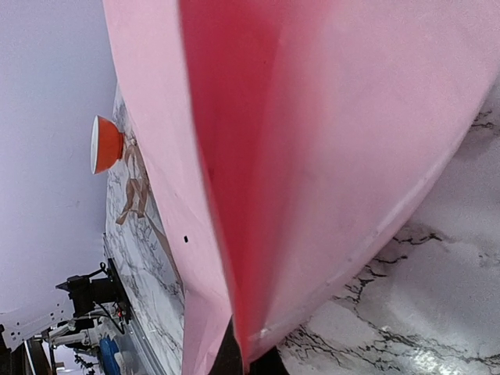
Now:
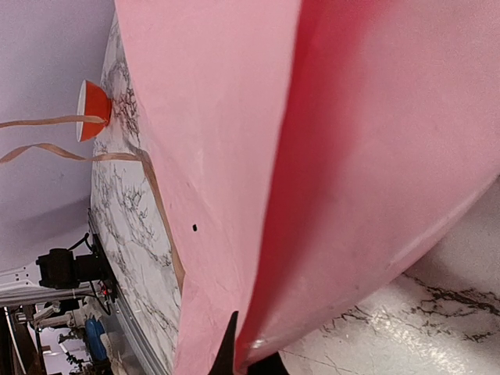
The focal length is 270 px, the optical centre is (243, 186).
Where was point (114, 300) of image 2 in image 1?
[128, 321]
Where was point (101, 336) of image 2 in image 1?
[115, 355]
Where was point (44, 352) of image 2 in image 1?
[57, 369]
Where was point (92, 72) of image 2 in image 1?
[104, 103]
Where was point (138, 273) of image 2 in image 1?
[150, 298]
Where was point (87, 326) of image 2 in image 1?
[101, 345]
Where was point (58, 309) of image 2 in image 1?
[73, 328]
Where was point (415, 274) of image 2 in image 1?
[368, 318]
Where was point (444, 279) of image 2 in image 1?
[392, 324]
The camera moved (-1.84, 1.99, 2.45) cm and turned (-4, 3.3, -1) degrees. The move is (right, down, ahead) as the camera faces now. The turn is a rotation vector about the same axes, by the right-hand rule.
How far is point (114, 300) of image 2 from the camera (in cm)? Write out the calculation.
Match in image 1: (128, 321)
Lens distortion: too large to triangulate
Depth ≈ 50.1 cm
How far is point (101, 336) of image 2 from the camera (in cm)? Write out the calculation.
Match in image 1: (115, 355)
Lens distortion: too large to triangulate
Depth ≈ 69.8 cm
